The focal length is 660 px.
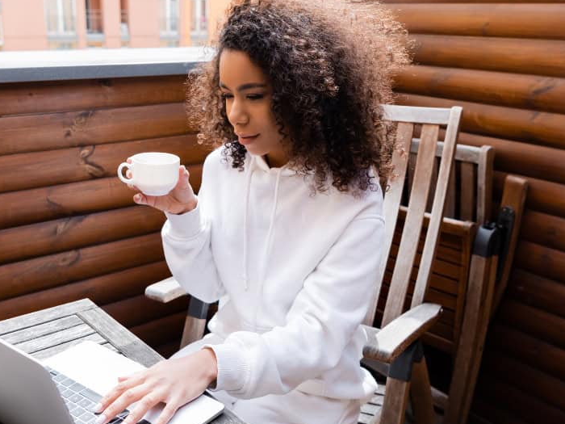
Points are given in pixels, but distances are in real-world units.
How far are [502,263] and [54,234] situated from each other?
4.88ft

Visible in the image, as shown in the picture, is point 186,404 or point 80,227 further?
point 80,227

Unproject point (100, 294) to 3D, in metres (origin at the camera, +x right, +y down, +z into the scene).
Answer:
(-0.65, 0.29, 2.32)

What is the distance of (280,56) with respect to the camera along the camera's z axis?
4.14 feet

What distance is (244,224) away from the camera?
1.50m

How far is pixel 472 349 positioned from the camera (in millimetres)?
2220

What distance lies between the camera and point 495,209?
7.61 feet

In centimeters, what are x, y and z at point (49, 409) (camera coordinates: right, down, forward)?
(-31, 26, 85)

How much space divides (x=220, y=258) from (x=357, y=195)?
1.23ft

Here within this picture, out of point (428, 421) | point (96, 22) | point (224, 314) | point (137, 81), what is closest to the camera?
point (224, 314)

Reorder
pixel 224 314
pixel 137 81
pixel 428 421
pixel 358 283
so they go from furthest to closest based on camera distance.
pixel 137 81
pixel 428 421
pixel 224 314
pixel 358 283

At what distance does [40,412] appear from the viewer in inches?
34.6

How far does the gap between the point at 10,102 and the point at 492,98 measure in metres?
1.56

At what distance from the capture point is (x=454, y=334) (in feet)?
7.41

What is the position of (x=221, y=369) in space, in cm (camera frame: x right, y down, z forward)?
(-11, 27, 113)

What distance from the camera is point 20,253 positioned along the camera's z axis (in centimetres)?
209

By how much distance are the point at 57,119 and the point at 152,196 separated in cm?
88

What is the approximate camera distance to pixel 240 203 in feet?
4.99

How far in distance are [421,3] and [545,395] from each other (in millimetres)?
1446

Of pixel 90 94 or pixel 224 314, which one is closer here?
pixel 224 314

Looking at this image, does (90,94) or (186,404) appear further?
(90,94)

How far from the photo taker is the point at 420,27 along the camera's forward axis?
247 cm

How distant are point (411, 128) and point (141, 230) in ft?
3.34
